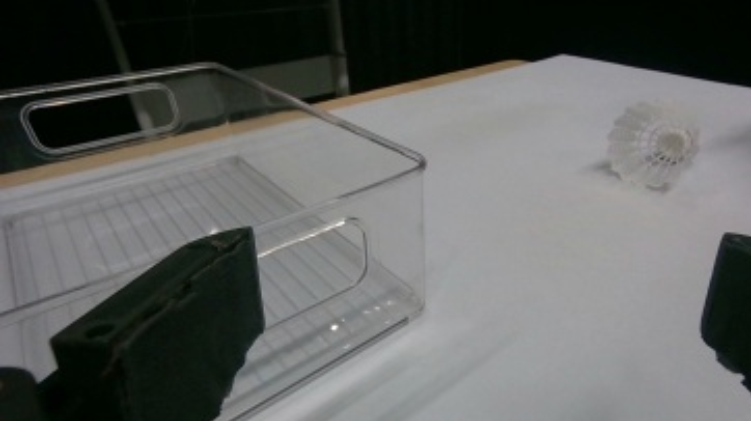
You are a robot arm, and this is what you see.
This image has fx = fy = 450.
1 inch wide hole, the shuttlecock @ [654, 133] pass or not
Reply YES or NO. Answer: NO
